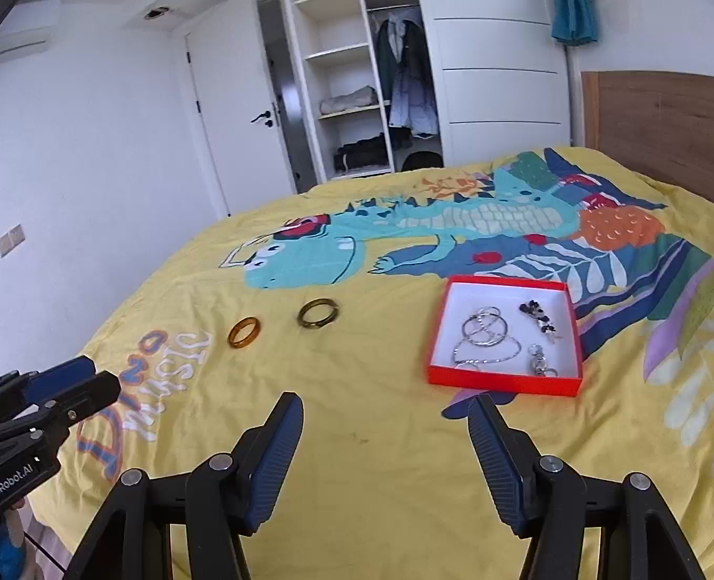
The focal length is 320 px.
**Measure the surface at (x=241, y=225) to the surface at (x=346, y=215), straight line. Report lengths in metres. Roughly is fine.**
0.51 m.

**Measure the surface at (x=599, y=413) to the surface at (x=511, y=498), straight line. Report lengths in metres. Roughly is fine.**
0.34 m.

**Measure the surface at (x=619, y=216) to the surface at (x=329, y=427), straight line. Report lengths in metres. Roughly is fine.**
0.74 m.

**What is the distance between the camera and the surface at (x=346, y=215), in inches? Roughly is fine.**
40 in.

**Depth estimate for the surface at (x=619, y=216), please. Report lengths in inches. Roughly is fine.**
22 in.

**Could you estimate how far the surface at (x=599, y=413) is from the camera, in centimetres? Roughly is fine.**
28 cm.

